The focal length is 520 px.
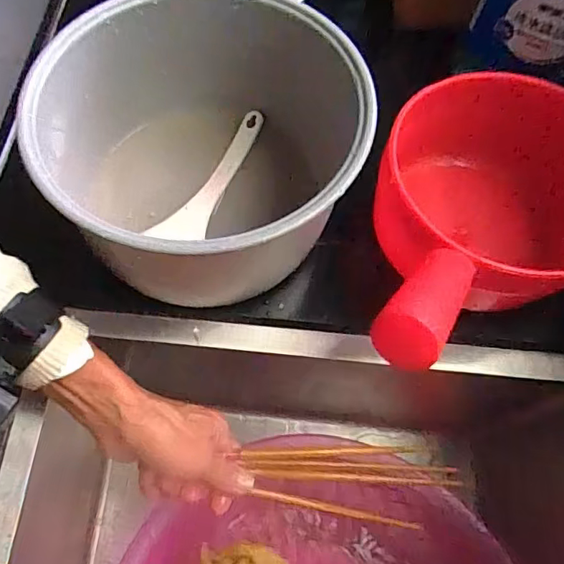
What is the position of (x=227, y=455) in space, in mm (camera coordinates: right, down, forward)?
(-43, 126, 395)

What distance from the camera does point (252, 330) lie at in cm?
43.3

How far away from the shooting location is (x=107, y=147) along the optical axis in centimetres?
47.6

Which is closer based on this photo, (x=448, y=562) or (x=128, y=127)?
(x=128, y=127)

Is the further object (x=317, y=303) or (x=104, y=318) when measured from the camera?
(x=317, y=303)

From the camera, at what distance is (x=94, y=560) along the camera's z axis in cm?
53.2

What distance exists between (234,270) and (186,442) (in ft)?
0.41

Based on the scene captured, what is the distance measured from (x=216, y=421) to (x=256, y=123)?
274 mm

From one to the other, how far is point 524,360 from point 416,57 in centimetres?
35.0

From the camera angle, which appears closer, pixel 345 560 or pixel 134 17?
pixel 134 17

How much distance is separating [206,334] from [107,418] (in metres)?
0.11

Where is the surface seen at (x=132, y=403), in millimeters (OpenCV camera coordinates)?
(-100, 78, 340)

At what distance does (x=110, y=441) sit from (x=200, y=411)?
65 mm

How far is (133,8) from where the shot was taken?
38.4cm

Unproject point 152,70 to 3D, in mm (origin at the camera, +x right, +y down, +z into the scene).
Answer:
(-119, -192, 442)

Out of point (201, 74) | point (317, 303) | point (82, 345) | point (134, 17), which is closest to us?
point (82, 345)

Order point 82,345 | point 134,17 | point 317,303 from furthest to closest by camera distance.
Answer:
point 317,303 > point 134,17 > point 82,345

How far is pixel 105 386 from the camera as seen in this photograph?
1.103 feet

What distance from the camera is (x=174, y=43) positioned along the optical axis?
42.6 cm

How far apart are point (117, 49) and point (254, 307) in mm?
246

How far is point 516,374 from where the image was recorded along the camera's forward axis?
1.445ft

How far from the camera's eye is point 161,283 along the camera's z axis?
0.39 metres

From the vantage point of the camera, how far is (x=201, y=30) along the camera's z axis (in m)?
0.42
